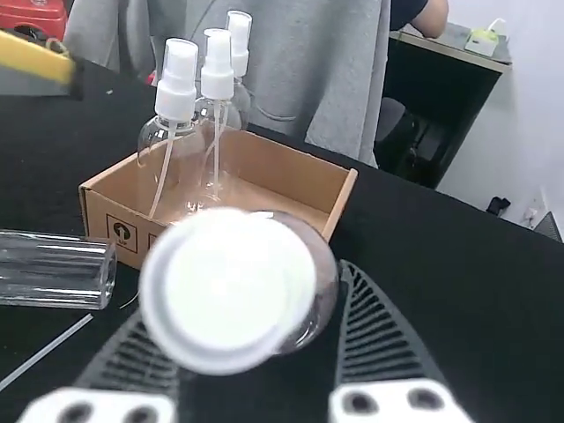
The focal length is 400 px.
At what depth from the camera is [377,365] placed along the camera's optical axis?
8.9cm

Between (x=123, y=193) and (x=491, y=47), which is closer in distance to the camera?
(x=123, y=193)

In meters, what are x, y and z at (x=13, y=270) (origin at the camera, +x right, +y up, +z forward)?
(-0.141, -0.034, 0.216)

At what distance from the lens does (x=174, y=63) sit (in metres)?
0.220

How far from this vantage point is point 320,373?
0.238 metres

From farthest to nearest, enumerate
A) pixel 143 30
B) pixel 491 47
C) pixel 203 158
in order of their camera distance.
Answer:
pixel 491 47 > pixel 143 30 > pixel 203 158

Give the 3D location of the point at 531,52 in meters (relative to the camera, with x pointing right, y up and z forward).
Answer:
(0.891, 0.540, 1.403)

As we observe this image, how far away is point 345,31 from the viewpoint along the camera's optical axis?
0.614 metres

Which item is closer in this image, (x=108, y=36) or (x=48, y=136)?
(x=48, y=136)

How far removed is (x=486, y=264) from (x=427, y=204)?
3.26 inches

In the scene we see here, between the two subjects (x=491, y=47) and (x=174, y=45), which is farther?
(x=491, y=47)

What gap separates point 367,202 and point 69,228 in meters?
0.257

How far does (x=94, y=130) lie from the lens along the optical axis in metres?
0.385

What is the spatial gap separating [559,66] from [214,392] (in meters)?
1.483

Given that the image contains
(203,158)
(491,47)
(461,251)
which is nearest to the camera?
(203,158)

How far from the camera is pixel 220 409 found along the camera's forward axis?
0.210 meters

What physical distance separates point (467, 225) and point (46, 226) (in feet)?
1.195

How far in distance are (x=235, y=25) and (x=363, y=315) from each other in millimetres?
247

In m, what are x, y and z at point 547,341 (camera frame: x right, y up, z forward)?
(0.200, -0.100, 0.296)

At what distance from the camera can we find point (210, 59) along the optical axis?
26.0 cm

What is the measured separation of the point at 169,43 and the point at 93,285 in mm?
141

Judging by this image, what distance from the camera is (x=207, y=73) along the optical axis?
0.261 m

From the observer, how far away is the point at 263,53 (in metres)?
0.658
